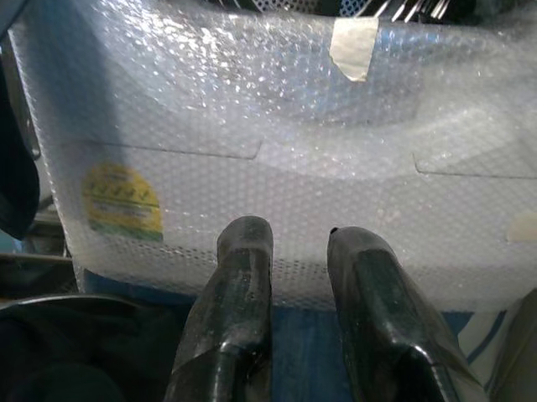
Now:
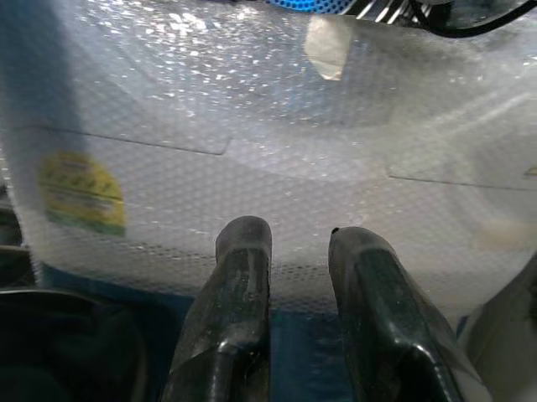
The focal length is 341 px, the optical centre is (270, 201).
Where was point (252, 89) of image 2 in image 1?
[280, 94]
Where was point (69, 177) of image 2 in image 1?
[110, 188]
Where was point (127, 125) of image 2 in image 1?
[163, 135]
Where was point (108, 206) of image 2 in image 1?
[147, 213]
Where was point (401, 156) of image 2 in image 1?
[429, 151]
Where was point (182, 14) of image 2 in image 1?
[212, 28]
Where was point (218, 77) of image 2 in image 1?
[248, 85]
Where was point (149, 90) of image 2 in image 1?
[184, 102]
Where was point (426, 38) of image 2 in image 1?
[450, 34]
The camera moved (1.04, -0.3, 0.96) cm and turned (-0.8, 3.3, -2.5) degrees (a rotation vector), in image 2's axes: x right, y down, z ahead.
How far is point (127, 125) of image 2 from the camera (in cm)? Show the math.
Match in image 1: (163, 135)
Lens distortion: small
Corrected for the turn = (163, 135) rotated by (0.8, -3.3, 2.5) degrees = (144, 124)
Parallax in x = 144 - 127 = 17 px
Pixels from centre = 144 - 270 = -126 px
Depth = (focal length × move right - pixels from centre × move ahead) / parallax = (341 × 1.04 - (-126) × 0.96) / 17 = (354.64 - (-120.96)) / 17 = 475.6 / 17 = 28.0 cm
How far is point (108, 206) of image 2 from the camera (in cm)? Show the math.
Match in image 1: (147, 213)
Lens distortion: small
Corrected for the turn = (147, 213) rotated by (0.8, -3.3, 2.5) degrees = (124, 203)
Parallax in x = 124 - 108 = 16 px
Pixels from centre = 124 - 270 = -146 px
Depth = (focal length × move right - pixels from centre × move ahead) / parallax = (341 × 1.04 - (-146) × 0.96) / 16 = (354.64 - (-140.16)) / 16 = 494.8 / 16 = 30.9 cm
